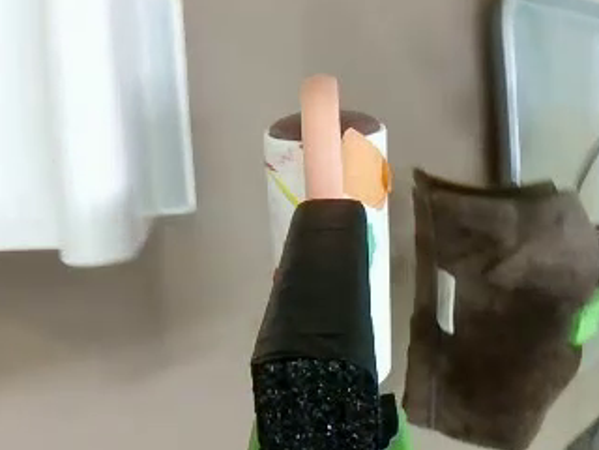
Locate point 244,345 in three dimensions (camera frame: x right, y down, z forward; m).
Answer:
(-0.031, 0.067, 0.375)

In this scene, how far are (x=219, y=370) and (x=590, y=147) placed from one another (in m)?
0.48

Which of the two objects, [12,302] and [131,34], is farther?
[12,302]

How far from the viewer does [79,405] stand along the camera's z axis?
0.31m

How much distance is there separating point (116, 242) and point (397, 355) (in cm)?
29.3

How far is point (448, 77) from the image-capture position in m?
0.48

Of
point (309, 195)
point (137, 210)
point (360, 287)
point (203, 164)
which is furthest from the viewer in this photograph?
point (203, 164)

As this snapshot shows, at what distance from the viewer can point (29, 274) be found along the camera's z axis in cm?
28.8

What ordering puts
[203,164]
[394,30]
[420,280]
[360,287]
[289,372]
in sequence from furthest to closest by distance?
[394,30], [420,280], [203,164], [360,287], [289,372]

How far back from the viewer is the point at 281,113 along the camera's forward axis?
38.0cm

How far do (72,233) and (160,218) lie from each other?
11.6cm

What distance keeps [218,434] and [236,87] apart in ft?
0.63

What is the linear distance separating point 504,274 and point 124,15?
0.762ft

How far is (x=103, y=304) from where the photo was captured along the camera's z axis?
1.034 feet

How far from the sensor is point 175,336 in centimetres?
34.4

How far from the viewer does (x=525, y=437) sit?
1.244 ft

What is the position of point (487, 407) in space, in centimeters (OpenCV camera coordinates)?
(11.2, 10.8, 38.4)

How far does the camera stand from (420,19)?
45.8 centimetres

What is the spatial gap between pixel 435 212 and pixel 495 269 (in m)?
0.04

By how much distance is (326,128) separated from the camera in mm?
183

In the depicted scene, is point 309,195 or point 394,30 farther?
point 394,30

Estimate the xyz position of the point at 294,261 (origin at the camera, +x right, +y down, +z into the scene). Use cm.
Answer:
(-0.1, 0.7, 13.7)

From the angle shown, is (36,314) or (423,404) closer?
(36,314)
